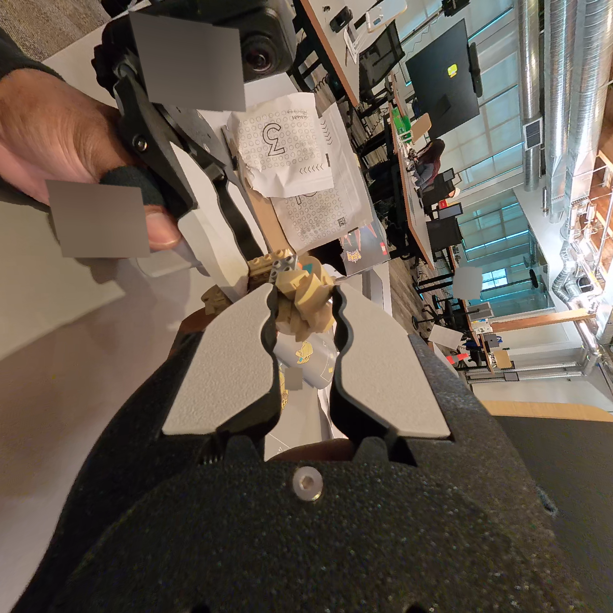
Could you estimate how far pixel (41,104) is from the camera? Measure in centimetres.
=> About 12.9cm.
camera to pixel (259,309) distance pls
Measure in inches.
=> Its depth is about 4.2in.
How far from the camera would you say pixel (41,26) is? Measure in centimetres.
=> Pixel (41,26) sits about 95.6cm away.
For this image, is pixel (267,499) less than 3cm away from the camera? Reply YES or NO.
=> NO
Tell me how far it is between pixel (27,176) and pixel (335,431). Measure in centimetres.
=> It comes to 40.1cm.
